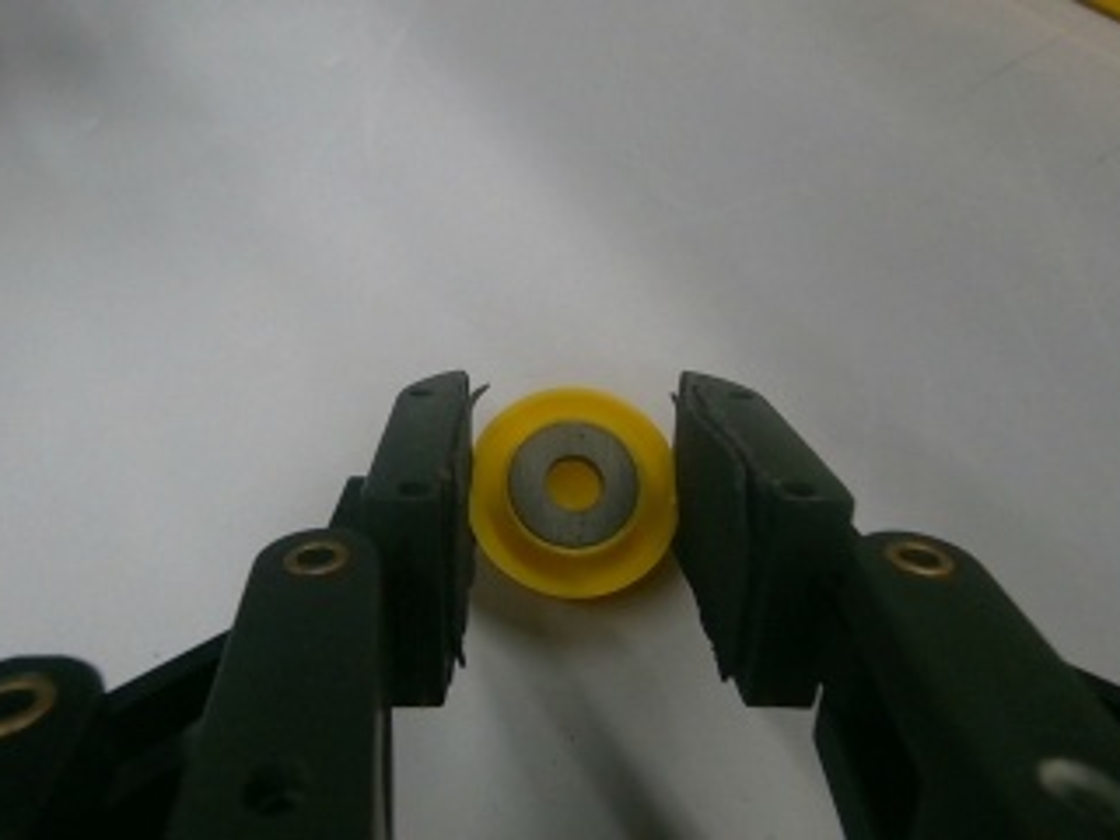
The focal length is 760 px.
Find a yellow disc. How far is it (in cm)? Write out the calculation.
Position in the image: (572, 516)
Edge pixels: (572, 390), (572, 596)
Size in the image = 596 - 390 = 206 px
True size ≈ 2.5 cm
Depth = focal length · true size / size in the image = 760 · 2.5 / 206 = 9.2 cm
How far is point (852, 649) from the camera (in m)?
0.07
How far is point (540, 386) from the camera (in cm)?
12.8
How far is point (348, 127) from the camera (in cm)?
16.5
